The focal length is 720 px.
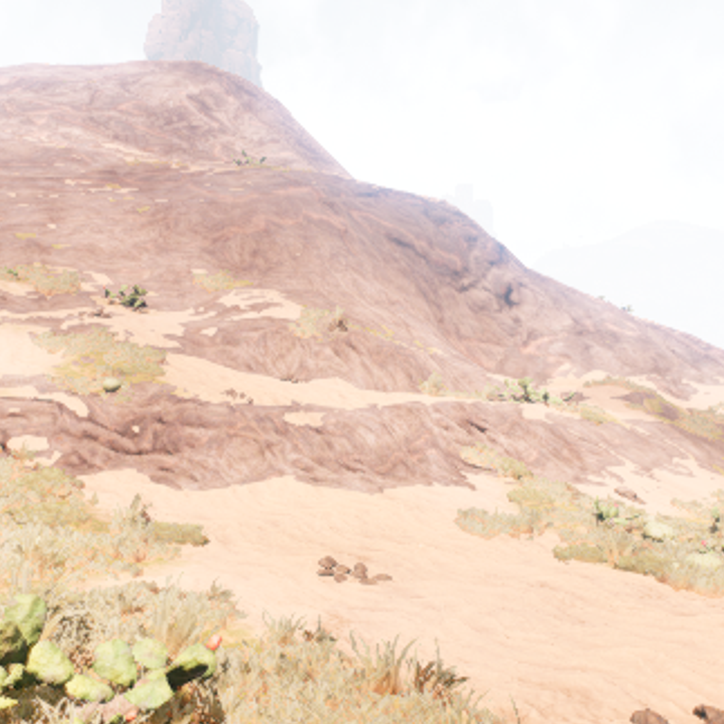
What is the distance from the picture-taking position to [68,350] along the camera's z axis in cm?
1080

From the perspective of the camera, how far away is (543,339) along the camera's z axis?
2487 cm

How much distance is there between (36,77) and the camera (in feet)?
120

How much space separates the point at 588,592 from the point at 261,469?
4553mm

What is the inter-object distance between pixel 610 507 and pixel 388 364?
6.19 meters

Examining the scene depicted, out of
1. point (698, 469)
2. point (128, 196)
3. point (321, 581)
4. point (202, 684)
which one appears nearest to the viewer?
point (202, 684)

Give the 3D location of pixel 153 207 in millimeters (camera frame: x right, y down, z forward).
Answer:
(-5710, -4192, 19408)

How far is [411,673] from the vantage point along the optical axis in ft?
12.1

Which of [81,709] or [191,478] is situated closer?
[81,709]

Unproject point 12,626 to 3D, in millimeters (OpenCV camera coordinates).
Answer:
(-1292, 976, 2572)

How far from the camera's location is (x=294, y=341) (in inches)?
544

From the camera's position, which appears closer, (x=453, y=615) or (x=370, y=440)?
(x=453, y=615)

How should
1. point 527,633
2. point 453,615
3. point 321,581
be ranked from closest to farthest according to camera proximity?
point 527,633 → point 453,615 → point 321,581

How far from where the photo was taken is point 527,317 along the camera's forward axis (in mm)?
25768

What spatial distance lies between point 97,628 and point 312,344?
35.0ft

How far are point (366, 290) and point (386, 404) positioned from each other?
8.13 meters

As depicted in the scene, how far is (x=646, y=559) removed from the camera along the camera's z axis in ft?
23.2

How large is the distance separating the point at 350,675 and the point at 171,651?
84 cm

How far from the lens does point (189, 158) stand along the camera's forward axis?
30726mm

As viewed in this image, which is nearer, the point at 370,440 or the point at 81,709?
the point at 81,709

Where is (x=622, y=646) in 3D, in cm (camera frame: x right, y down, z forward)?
(158, 175, 443)

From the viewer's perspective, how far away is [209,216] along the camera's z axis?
1931 cm

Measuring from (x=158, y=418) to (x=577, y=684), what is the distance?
6.78m
